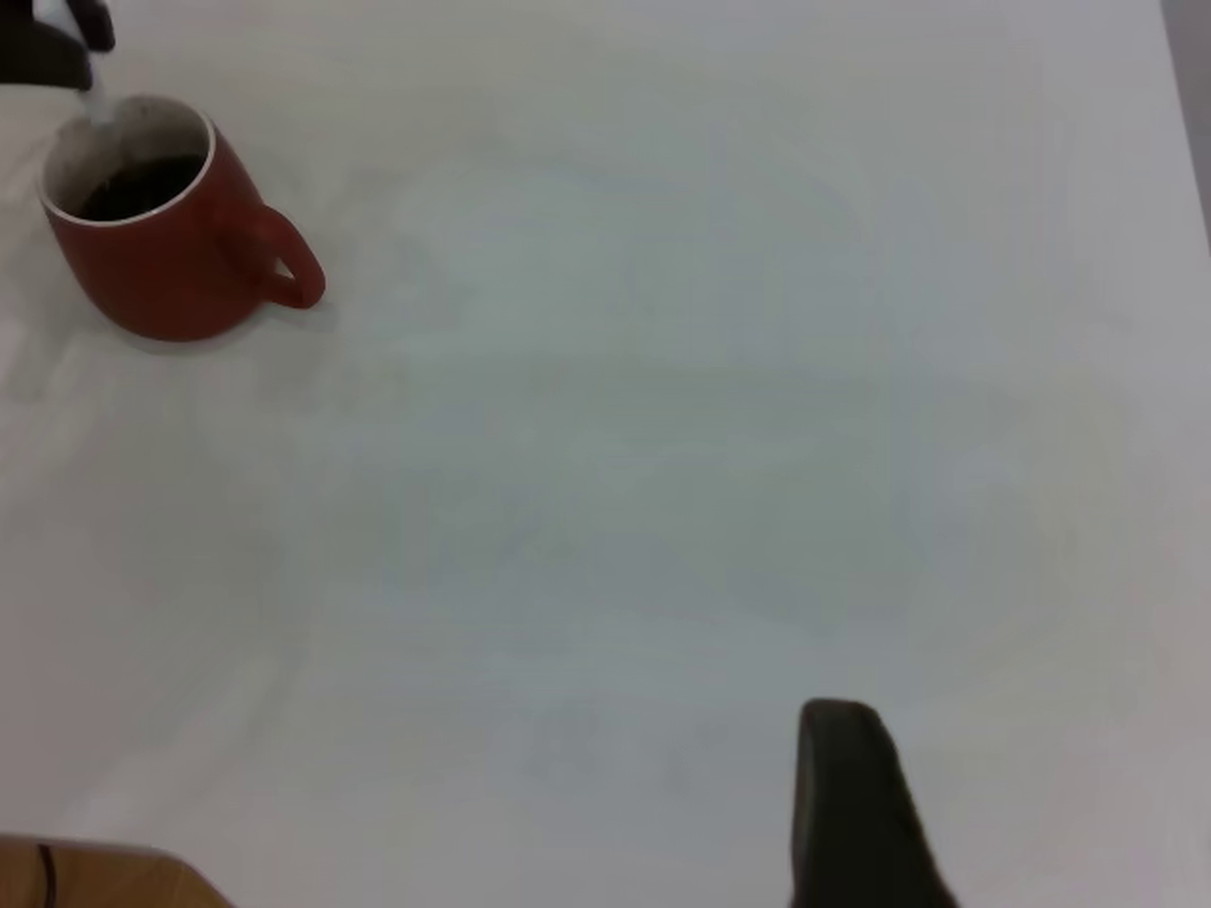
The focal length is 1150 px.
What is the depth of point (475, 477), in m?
0.539
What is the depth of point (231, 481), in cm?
54.1
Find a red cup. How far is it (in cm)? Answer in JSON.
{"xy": [161, 235], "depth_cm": 51.1}
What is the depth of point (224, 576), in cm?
51.9
